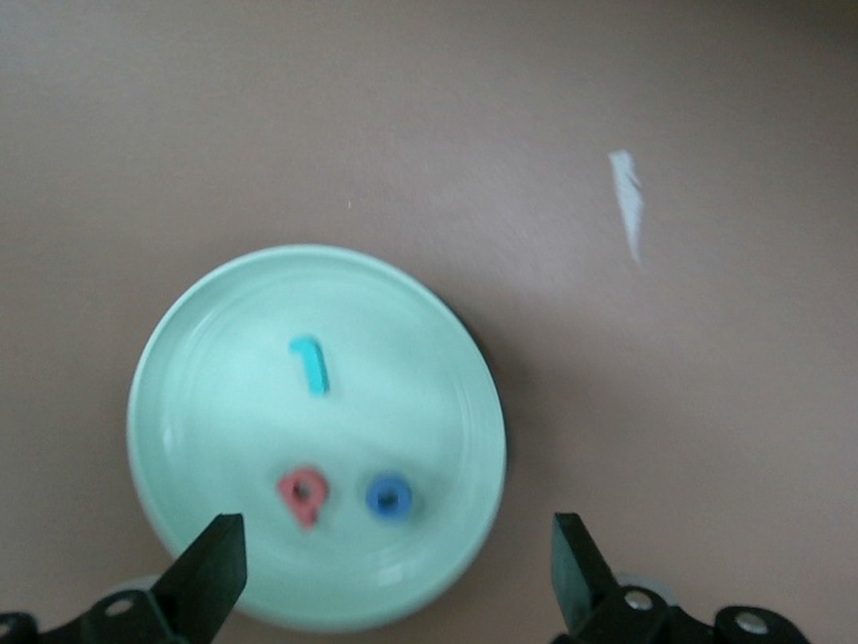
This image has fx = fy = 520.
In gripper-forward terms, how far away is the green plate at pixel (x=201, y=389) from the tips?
12.1 cm
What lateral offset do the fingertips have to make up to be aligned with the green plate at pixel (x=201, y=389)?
11.7 cm to the left
